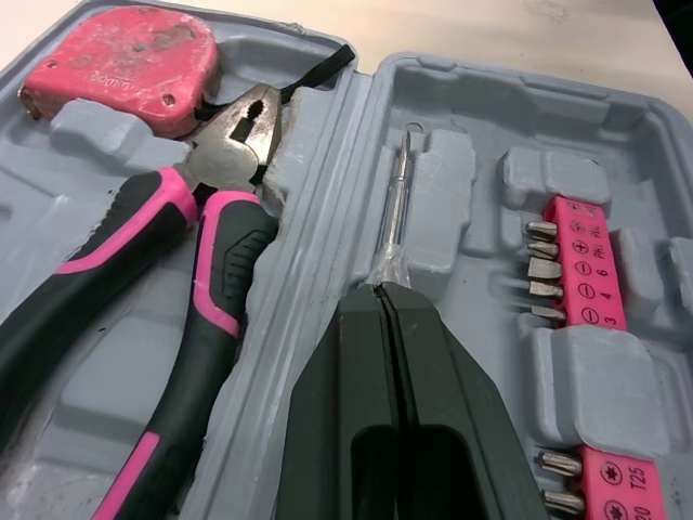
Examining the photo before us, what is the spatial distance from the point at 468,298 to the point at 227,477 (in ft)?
0.26

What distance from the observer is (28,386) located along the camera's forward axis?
0.330ft

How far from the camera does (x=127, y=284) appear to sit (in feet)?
0.39

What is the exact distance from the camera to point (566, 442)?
0.324 feet

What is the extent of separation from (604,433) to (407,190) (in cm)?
8.5

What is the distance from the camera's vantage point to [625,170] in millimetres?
158

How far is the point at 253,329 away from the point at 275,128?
0.08m

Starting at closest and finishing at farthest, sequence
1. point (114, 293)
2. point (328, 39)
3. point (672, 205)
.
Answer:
point (114, 293)
point (672, 205)
point (328, 39)

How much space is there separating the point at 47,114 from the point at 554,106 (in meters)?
0.19

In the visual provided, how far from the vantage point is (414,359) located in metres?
0.07

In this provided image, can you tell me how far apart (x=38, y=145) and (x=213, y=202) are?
0.233 feet

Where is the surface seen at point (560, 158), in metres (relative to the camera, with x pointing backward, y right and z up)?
(-0.147, 0.074, 0.036)

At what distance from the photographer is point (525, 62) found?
0.20 meters

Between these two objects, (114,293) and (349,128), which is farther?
(349,128)

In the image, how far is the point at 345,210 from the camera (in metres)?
0.13

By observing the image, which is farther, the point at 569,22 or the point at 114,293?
the point at 569,22

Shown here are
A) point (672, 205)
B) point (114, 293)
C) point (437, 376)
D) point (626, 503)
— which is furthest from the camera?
point (672, 205)

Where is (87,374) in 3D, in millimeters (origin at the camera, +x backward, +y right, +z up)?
(-104, -63, -27)

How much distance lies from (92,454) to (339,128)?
11.8 centimetres

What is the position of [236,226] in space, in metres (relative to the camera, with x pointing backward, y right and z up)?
(-0.121, -0.031, 0.010)

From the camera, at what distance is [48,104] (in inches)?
5.99

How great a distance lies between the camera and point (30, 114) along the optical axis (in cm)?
15.0

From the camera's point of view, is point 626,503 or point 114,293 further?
point 114,293
